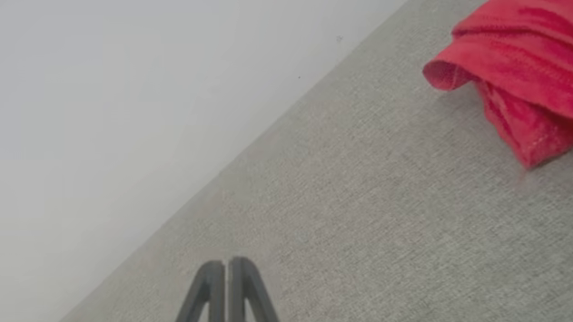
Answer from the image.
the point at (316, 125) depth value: 0.368 metres
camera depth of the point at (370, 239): 0.246 metres
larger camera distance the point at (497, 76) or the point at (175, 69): The point at (175, 69)
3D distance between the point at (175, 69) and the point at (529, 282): 0.431 metres
